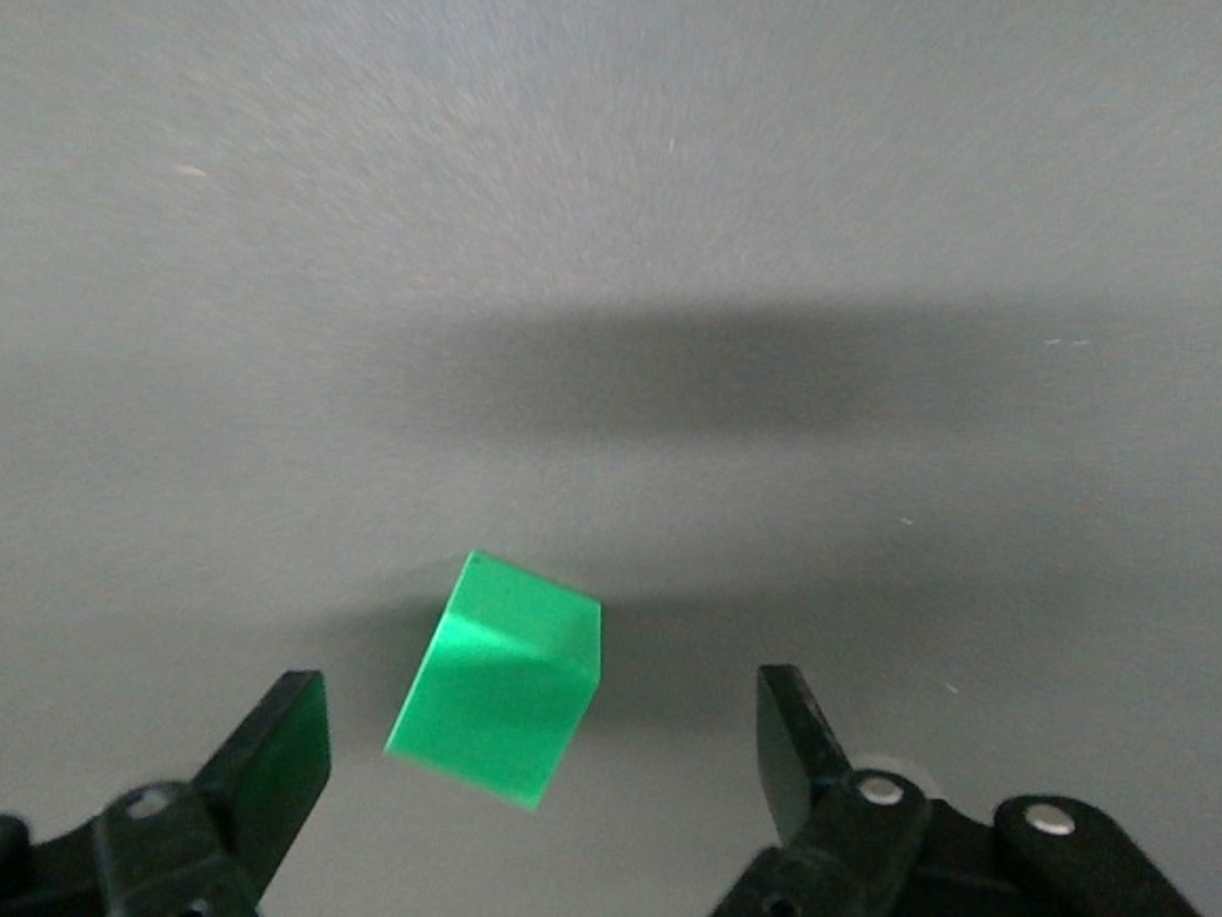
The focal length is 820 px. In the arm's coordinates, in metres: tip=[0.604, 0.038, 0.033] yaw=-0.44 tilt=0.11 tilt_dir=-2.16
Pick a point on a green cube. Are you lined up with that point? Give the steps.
Green cube: at (494, 679)
Where the gripper would land: (546, 718)
Error right in the image ≈ -0.011 m
Error up in the image ≈ 0.008 m
Image right, in the arm's axes = (cos(yaw), sin(yaw)) = (cos(-0.44), sin(-0.44)) = (0.905, -0.426)
Image up, in the arm's axes = (-sin(yaw), cos(yaw)) = (0.426, 0.905)
Move = error right × image right + error up × image up = -0.011 × (0.905, -0.426) + 0.008 × (0.426, 0.905) = (-0.007, 0.012) m
Goal = tip + move = (0.604, 0.038) + (-0.007, 0.012) = (0.597, 0.050) m
Length of the move = √((-0.007)² + 0.012²) = 0.014 m
Lined up (within 0.02 m)? 0.014 < 0.02, so yes
